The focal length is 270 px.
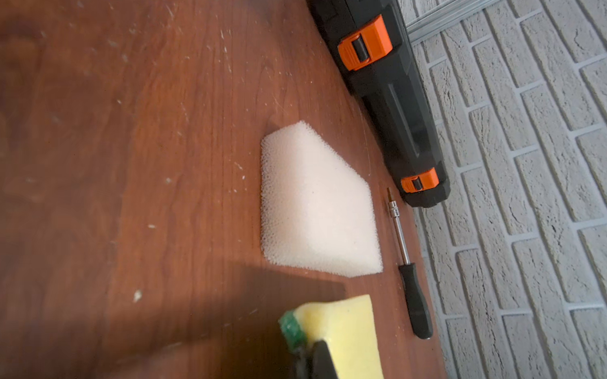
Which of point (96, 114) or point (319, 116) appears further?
point (319, 116)

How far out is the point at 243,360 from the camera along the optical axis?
0.354 feet

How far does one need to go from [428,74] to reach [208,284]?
70.2cm

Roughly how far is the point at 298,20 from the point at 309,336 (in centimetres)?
25.5

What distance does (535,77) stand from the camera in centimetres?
52.3

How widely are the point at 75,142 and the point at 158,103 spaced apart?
0.112 ft

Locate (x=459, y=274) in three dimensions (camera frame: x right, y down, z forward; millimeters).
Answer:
(296, 151, 506)

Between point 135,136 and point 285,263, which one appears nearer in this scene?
point 135,136

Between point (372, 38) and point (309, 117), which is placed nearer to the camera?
point (309, 117)

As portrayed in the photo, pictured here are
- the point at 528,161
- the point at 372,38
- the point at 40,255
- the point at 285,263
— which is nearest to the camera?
the point at 40,255

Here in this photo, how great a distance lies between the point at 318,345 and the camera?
87mm

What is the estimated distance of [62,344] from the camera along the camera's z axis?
0.067m

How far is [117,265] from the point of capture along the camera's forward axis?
3.21 inches

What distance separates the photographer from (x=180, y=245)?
0.099m

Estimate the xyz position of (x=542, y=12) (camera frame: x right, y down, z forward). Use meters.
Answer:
(0.486, -0.337, 0.546)

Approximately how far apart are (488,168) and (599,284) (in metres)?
0.231

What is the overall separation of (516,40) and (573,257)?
416 millimetres

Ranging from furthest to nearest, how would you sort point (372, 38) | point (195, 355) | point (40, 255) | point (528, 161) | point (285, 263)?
point (528, 161), point (372, 38), point (285, 263), point (195, 355), point (40, 255)

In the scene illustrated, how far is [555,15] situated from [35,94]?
2.590 ft

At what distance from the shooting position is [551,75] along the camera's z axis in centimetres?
50.9

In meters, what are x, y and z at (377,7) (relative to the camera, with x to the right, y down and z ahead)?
(0.075, -0.172, 0.278)

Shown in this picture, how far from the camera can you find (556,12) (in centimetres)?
53.2

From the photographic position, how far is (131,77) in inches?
3.99
